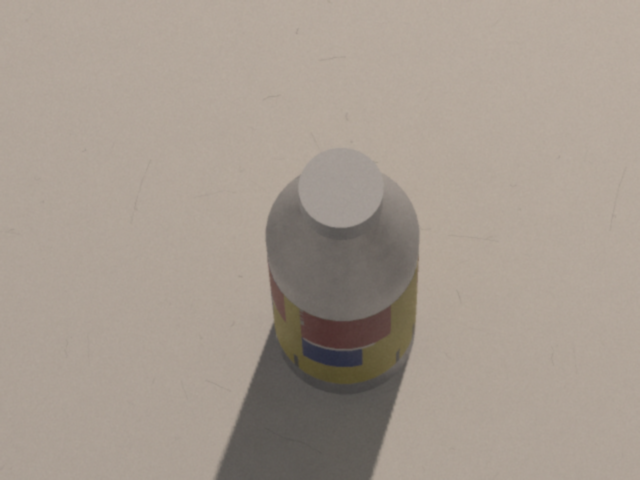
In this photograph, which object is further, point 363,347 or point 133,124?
point 133,124

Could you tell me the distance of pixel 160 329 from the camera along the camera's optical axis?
1.153 meters

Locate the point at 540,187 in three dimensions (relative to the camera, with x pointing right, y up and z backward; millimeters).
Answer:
(91, 22, -1170)

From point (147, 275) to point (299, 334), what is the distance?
0.100 metres

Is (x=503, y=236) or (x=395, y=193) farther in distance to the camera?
(x=503, y=236)

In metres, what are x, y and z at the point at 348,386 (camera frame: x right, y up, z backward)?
(0.011, -0.058, -1.132)

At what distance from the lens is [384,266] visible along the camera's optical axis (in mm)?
1029

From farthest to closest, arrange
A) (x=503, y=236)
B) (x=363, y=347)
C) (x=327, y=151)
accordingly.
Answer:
1. (x=503, y=236)
2. (x=363, y=347)
3. (x=327, y=151)

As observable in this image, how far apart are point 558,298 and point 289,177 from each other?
12.1cm

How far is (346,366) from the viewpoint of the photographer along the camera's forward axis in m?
1.106

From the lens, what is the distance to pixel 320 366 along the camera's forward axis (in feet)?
3.647

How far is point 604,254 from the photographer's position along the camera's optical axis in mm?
1160

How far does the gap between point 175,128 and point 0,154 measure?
2.88 inches

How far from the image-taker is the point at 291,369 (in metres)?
1.145

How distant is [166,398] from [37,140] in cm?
12.5

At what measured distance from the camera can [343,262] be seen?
3.348 ft

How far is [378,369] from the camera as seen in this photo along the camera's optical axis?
3.677ft

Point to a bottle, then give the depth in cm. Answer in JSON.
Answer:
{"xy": [343, 273], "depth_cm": 102.4}
